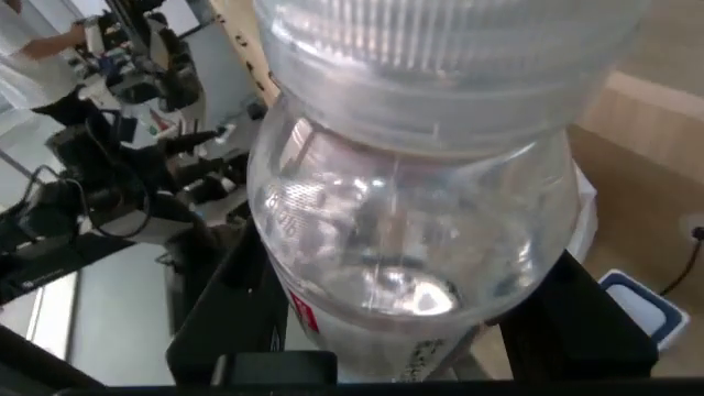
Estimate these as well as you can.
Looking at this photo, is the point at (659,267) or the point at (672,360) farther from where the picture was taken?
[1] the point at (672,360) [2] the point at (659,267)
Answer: 2
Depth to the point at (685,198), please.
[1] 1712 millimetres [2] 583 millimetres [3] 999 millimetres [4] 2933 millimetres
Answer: 2
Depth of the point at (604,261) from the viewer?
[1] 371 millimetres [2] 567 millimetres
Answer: 2
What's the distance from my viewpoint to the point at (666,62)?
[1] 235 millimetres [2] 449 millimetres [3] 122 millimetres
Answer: 2
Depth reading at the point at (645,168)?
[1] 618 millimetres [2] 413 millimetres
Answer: 1
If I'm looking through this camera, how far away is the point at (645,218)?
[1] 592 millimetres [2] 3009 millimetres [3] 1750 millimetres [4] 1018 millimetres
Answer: 1
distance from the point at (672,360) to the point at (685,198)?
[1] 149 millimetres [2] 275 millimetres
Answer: 2
